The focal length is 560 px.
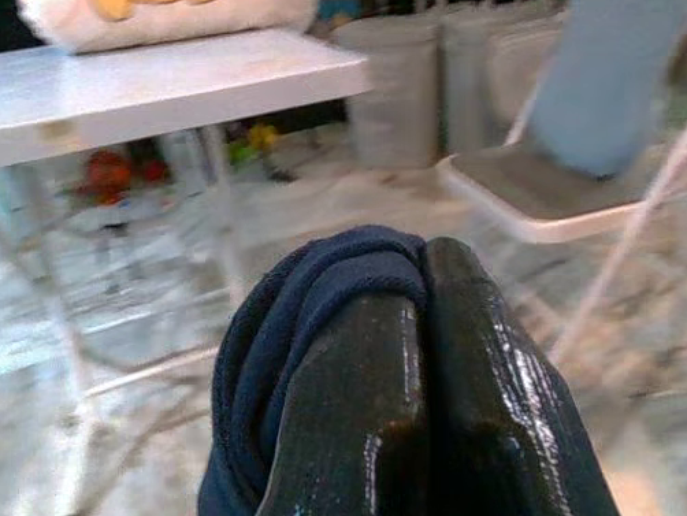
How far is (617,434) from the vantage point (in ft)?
3.18

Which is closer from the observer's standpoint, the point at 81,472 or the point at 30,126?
the point at 30,126

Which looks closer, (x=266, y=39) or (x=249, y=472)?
(x=249, y=472)

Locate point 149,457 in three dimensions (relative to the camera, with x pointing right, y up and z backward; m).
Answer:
(-0.365, -0.378, -1.070)

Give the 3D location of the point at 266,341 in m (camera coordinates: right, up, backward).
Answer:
(-0.012, -0.013, -0.084)

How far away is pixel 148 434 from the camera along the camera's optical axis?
1121 millimetres

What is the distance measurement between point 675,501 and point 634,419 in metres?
0.16

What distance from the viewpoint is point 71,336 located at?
3.414ft

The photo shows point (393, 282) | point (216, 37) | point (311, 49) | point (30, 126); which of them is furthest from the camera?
point (216, 37)

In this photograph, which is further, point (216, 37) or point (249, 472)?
point (216, 37)

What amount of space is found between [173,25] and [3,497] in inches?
35.55

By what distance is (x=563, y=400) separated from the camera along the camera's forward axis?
0.07 metres

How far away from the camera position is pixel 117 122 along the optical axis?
2.062ft

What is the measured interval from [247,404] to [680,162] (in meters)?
0.96

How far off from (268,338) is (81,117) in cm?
61.7

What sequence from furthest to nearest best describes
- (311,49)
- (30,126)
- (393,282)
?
1. (311,49)
2. (30,126)
3. (393,282)

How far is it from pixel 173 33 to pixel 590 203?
77.7 centimetres

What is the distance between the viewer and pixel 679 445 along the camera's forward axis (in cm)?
93.8

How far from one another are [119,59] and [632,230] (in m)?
0.89

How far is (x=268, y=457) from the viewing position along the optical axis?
90 millimetres

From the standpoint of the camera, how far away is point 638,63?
35.18 inches

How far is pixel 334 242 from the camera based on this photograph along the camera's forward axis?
88 millimetres

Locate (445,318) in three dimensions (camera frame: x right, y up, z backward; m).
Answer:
(0.013, -0.008, -0.072)
